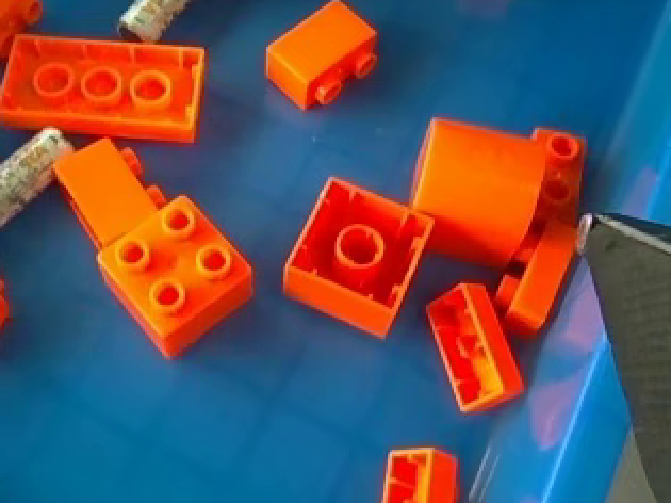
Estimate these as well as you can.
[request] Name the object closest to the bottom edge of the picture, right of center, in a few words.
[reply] An orange toy brick
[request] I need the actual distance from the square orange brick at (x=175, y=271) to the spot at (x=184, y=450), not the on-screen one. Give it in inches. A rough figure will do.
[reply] about 2 in
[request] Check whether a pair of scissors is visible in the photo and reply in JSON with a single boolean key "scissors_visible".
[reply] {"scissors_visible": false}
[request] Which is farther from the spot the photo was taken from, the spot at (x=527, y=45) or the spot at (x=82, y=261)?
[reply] the spot at (x=527, y=45)
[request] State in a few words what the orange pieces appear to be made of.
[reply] Hard plastic
